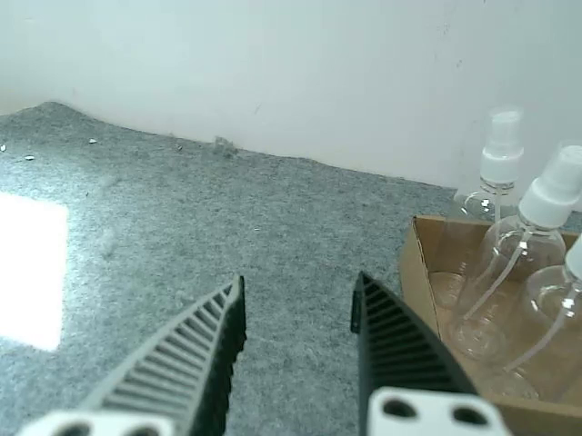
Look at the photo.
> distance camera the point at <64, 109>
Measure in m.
0.530 m
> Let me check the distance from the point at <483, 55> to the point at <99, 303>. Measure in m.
0.396 m
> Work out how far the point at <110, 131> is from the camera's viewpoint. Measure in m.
0.516 m
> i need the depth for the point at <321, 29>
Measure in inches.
16.2 in
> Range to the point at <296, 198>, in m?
0.423 m
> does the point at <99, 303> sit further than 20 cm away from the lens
yes
